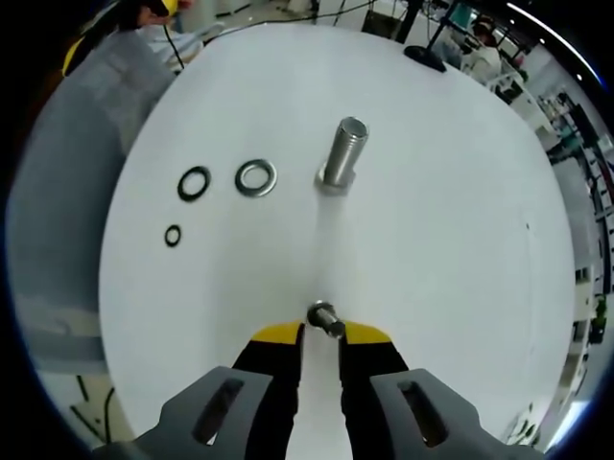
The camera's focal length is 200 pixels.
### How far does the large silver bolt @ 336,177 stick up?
2.6 inches.

